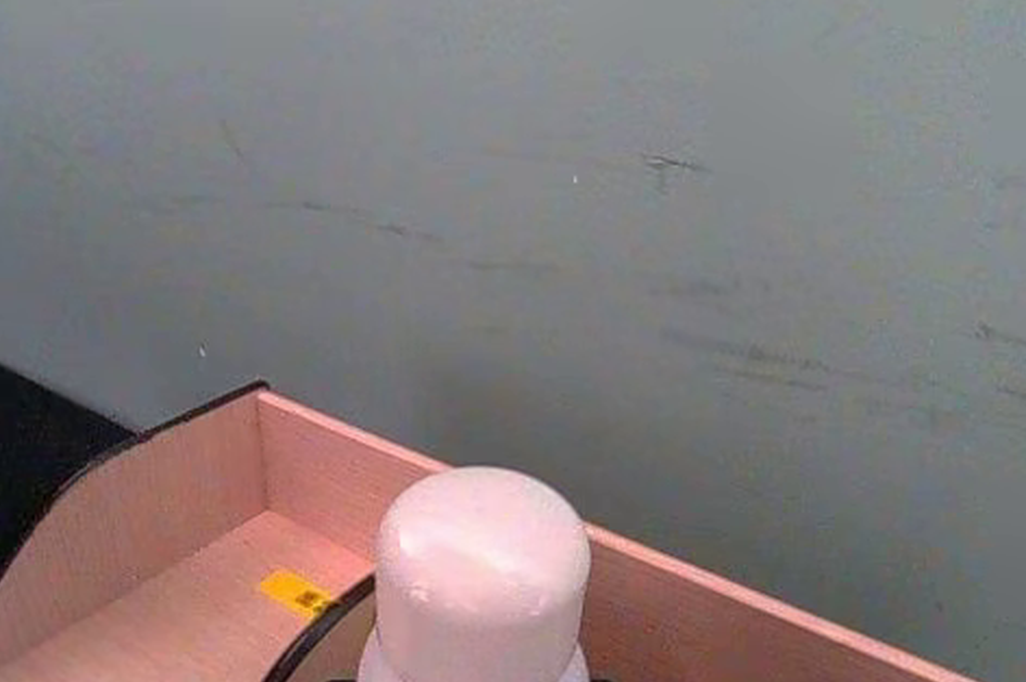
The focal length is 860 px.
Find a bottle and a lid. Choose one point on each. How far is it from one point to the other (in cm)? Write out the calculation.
Bottle: at (470, 672), depth ≈ 13.1 cm
Lid: at (481, 546), depth ≈ 12.8 cm
Gap in the image plane ≈ 2.0 cm
Depth gap = 13.1 − 12.8 = 0.3 cm
Total distance = √(gap in the image plane² + depth gap²) = √(2.0² + 0.3²) = 2.0 cm
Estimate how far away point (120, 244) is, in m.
0.51
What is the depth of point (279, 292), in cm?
44.0
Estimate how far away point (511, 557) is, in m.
0.13
